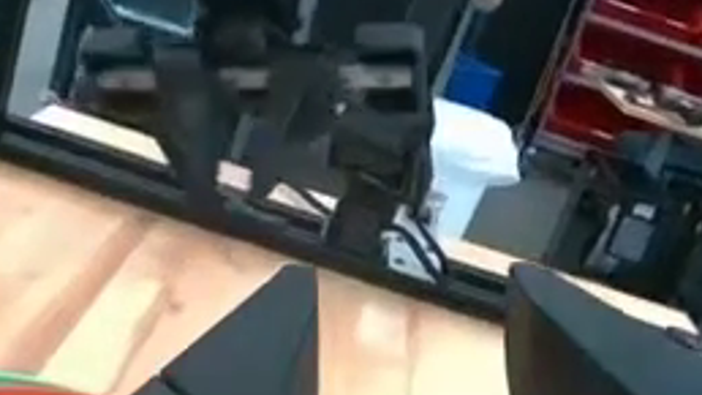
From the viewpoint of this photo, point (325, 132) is 45.6 centimetres away.
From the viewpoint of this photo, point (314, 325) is 9.7 centimetres away.
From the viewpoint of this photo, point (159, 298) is 65.8 centimetres away.
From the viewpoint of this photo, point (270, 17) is 43.9 centimetres away.
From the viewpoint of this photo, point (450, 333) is 76.2 centimetres away.
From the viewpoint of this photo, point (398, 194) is 78.2 centimetres away.
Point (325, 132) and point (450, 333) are 35.4 centimetres apart.
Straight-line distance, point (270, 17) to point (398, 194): 36.3 centimetres.
